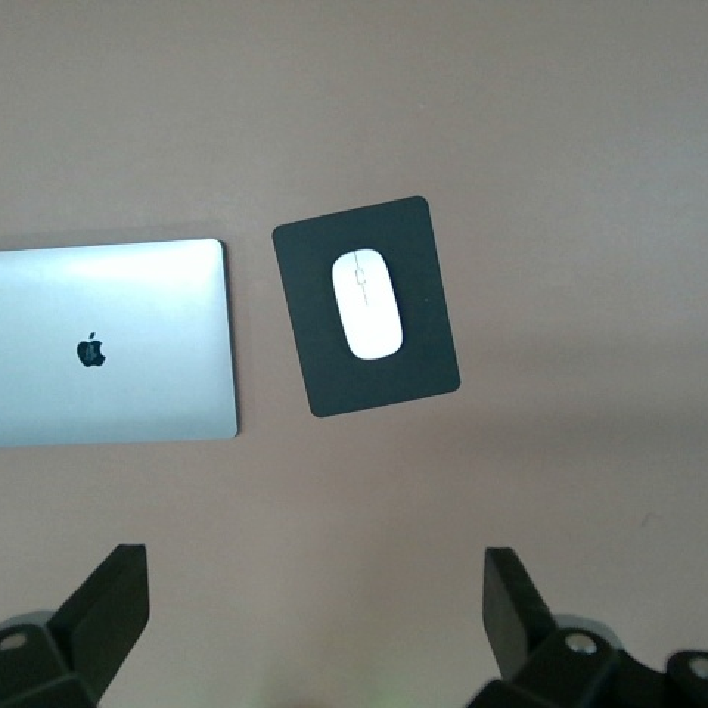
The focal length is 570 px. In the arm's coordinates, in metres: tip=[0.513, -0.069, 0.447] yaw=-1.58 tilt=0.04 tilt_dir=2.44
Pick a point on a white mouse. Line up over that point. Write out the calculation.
White mouse: at (365, 294)
Where the gripper would land: (351, 369)
Gap right in the image ≈ 0.015 m
Gap up in the image ≈ 0.081 m
Image right, in the arm's axes = (cos(yaw), sin(yaw)) = (cos(-1.58), sin(-1.58)) = (-0.009, -1.000)
Image up, in the arm's axes = (-sin(yaw), cos(yaw)) = (1.000, -0.009)
Move = gap right × image right + gap up × image up = 0.015 × (-0.009, -1.000) + 0.081 × (1.000, -0.009) = (0.081, -0.016) m
Goal = tip + move = (0.513, -0.069) + (0.081, -0.016) = (0.594, -0.085) m
Distance to move = √(0.081² + (-0.016)²) = 0.083 m
Lined up already (within 0.02 m)? 0.083 ≥ 0.02, so no
